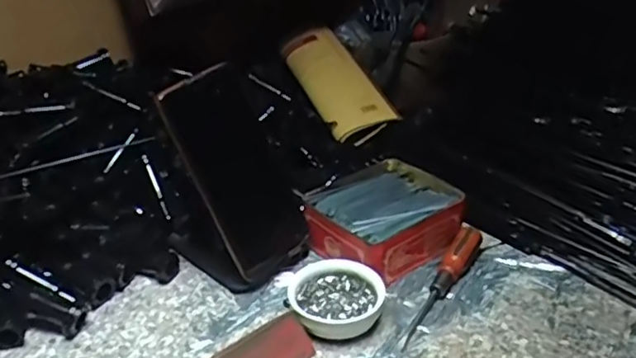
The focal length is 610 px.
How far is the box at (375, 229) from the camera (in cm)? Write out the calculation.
Opposite edges: (304, 213), (463, 213)
Actual span parallel to the image plane ≈ 14.6 cm
Span in the image = 463 - 304 = 159 px
Depth = focal length * actual span / span in the image = 610 * 14.6 / 159 = 56.0 cm
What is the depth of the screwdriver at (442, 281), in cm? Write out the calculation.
Opposite edges: (474, 228), (403, 351)
Actual span parallel to the image plane ≈ 11.5 cm
Span in the image = sqrt((474 - 403)^2 + (351 - 228)^2) = 142 px
Depth = focal length * actual span / span in the image = 610 * 11.5 / 142 = 49.4 cm
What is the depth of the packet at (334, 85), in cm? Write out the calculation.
Opposite edges: (306, 31), (368, 128)
Actual span parallel to the image plane ≈ 14.1 cm
Span in the image = sqrt((368 - 306)^2 + (128 - 31)^2) = 115 px
Depth = focal length * actual span / span in the image = 610 * 14.1 / 115 = 74.8 cm
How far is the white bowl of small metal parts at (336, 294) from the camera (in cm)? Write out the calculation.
Opposite edges: (286, 298), (385, 298)
Actual span parallel to the image plane ≈ 7.6 cm
Span in the image = 385 - 286 = 99 px
Depth = focal length * actual span / span in the image = 610 * 7.6 / 99 = 46.8 cm
